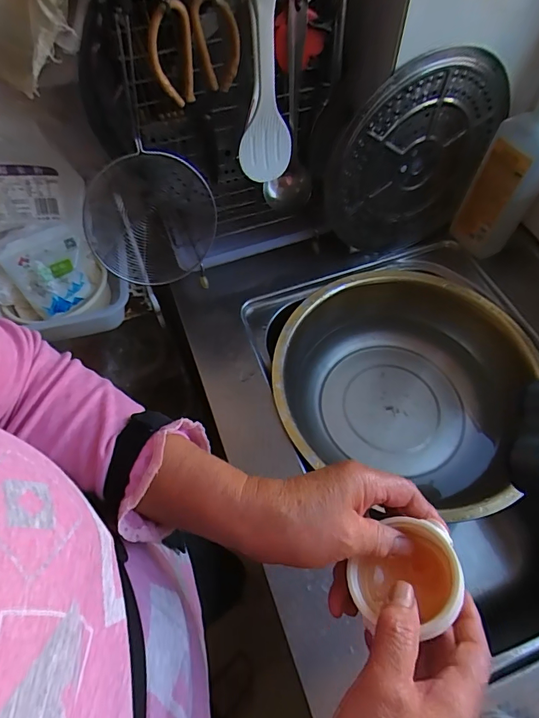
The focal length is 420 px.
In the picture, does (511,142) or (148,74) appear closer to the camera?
(148,74)

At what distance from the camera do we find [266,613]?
1142 mm

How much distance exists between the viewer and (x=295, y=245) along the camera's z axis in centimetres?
69.4

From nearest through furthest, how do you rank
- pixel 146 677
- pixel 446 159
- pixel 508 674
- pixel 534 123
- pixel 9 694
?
pixel 9 694
pixel 146 677
pixel 508 674
pixel 534 123
pixel 446 159

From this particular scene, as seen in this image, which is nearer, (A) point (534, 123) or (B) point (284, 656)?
(A) point (534, 123)

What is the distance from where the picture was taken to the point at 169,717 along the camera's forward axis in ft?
0.78

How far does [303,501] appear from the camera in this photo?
260mm

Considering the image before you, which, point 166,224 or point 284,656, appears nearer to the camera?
point 166,224

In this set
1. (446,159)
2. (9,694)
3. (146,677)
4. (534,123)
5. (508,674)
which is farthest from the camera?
(446,159)

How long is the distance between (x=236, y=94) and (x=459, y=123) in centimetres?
32.6

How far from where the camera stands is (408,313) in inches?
28.40

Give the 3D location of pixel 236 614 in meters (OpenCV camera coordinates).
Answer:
(-0.091, 0.700, 1.157)

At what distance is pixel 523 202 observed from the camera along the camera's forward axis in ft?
2.09

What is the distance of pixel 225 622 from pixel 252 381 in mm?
888

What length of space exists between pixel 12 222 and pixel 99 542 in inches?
23.24

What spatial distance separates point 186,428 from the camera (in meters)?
0.32

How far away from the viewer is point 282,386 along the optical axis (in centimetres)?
59.8

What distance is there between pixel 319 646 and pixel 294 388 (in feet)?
1.07

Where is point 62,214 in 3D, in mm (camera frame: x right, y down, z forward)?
(-320, -224, 653)

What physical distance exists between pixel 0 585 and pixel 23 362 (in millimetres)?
177

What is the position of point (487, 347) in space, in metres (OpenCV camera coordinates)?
(0.354, -0.019, 0.686)

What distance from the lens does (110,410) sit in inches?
11.75

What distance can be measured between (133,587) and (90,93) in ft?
1.79
